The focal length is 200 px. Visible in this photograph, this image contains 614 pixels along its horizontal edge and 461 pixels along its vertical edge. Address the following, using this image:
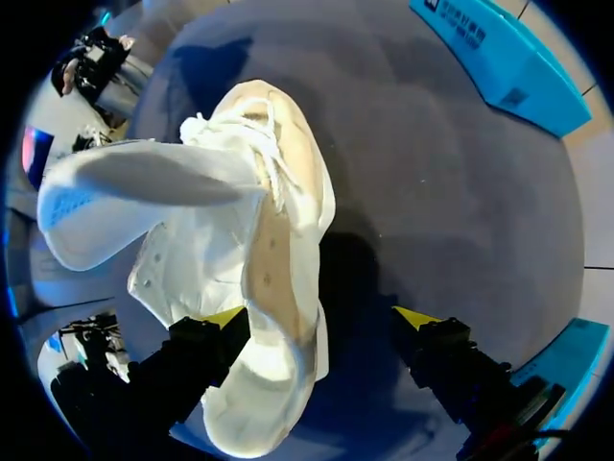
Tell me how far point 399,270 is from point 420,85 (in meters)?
0.227

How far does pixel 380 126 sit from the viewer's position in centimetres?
18.0

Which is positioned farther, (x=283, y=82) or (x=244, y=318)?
(x=283, y=82)

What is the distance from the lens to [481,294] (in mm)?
159

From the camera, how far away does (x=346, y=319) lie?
0.564 ft

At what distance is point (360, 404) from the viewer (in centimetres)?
16.3

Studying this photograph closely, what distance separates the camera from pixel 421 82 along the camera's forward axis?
0.586 ft

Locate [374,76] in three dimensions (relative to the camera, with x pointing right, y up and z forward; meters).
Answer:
(0.067, 0.196, 0.184)

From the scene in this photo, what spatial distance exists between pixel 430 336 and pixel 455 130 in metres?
0.226

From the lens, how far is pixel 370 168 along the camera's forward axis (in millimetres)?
178

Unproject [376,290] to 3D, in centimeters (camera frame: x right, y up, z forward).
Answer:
(5.0, -4.8, 17.1)

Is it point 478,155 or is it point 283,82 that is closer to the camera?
point 478,155

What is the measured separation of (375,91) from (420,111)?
0.056m

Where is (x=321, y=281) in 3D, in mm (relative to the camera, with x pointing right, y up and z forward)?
(1, -40, 176)

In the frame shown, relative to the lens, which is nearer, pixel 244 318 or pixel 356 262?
pixel 244 318

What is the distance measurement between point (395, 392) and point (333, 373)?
78mm

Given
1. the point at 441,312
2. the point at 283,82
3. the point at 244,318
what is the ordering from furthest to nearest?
the point at 283,82 > the point at 441,312 > the point at 244,318

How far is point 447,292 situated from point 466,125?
0.198m

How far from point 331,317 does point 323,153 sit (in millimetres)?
154

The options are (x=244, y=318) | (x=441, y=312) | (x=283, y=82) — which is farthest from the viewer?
(x=283, y=82)

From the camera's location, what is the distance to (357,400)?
0.164 metres

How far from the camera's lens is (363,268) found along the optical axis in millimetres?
173

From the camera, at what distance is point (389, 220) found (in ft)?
0.570
